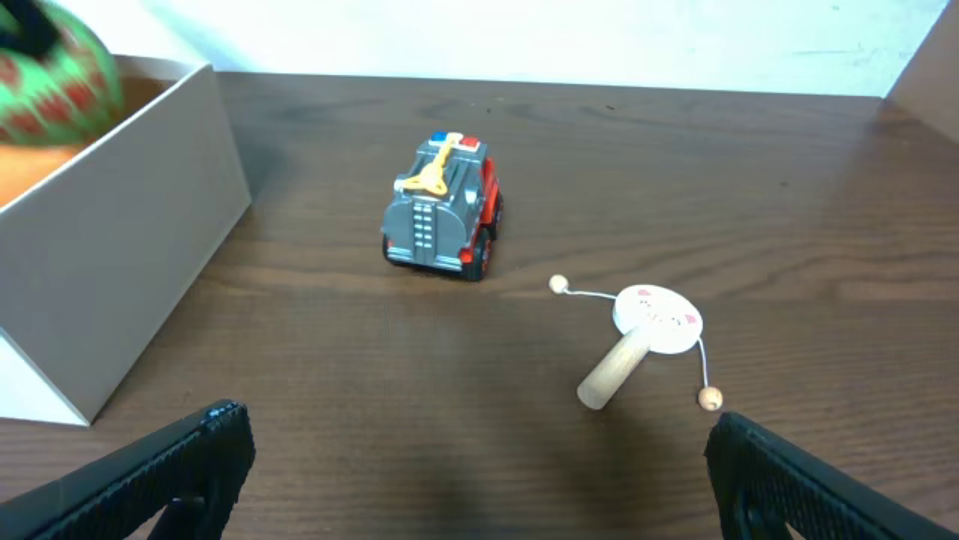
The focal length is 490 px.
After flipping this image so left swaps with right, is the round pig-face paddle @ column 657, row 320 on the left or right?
left
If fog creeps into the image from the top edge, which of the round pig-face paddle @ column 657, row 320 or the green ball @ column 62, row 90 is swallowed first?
the green ball
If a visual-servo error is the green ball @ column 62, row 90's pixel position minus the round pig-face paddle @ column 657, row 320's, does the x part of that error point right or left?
left
